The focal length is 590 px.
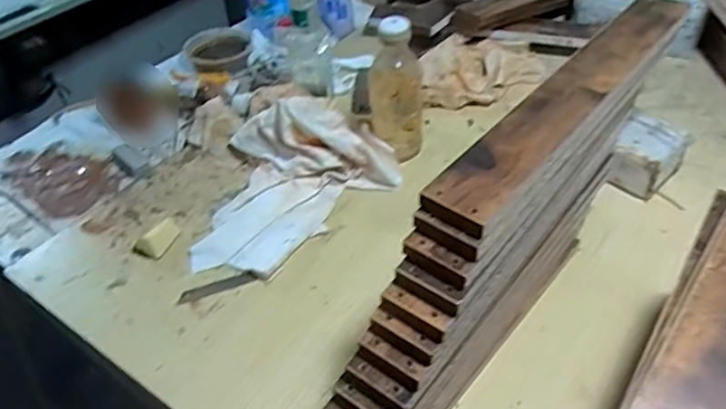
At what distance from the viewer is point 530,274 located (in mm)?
603

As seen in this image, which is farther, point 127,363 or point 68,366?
point 68,366

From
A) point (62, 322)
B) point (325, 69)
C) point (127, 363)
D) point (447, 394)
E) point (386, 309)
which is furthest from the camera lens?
point (325, 69)

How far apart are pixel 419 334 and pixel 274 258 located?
1.006ft

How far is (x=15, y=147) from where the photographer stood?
3.153ft

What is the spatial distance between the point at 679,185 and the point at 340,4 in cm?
64.7

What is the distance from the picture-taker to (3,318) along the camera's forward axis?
62.21 inches

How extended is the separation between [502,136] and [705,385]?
24.6 centimetres

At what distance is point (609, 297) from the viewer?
26.06 inches

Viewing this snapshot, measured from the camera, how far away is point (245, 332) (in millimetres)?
654

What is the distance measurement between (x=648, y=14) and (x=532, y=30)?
0.382 metres

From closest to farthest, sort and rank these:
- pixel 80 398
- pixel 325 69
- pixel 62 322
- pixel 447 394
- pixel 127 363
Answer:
pixel 447 394 < pixel 127 363 < pixel 62 322 < pixel 325 69 < pixel 80 398

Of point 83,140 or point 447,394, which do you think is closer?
point 447,394

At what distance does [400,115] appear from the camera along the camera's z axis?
0.768 metres

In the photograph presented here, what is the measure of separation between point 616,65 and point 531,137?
0.158m

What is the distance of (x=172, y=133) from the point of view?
916 mm

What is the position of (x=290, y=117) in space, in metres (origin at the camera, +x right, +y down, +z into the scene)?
(-0.095, -0.114, 0.764)

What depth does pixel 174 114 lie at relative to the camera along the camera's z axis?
96.0 cm

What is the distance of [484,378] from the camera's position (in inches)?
23.62

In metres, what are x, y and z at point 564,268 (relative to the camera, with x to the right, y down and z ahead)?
(0.240, 0.076, 0.695)

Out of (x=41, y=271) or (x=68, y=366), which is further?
(x=68, y=366)

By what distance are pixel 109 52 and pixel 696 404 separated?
175.1 centimetres

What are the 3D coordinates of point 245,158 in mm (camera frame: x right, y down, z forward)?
(-169, -66, 849)
